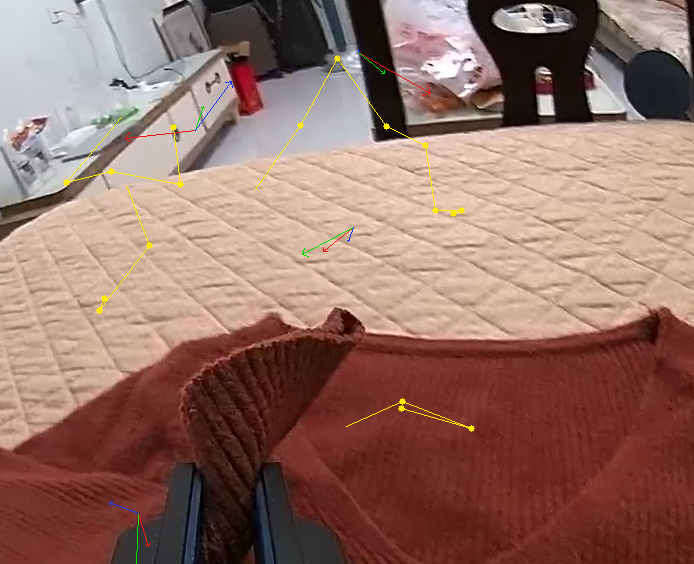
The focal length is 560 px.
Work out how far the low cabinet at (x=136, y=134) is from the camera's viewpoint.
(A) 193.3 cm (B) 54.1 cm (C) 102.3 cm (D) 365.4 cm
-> A
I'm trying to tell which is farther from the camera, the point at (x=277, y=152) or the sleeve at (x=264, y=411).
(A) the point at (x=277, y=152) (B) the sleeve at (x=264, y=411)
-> A
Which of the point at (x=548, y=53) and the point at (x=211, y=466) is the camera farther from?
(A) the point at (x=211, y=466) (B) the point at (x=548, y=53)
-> B
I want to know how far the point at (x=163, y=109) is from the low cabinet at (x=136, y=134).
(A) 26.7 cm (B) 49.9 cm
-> A
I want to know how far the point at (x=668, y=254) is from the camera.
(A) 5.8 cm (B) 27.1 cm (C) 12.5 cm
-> B
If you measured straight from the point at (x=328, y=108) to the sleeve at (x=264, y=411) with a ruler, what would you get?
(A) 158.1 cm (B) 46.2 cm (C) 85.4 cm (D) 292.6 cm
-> D
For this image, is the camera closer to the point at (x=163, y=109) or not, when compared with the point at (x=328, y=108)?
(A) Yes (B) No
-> A
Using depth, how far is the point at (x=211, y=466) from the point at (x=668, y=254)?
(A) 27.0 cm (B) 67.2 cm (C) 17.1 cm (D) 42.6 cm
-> A
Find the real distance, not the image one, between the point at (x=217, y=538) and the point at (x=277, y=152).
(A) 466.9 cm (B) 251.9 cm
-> B
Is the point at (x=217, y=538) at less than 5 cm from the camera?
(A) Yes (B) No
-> B
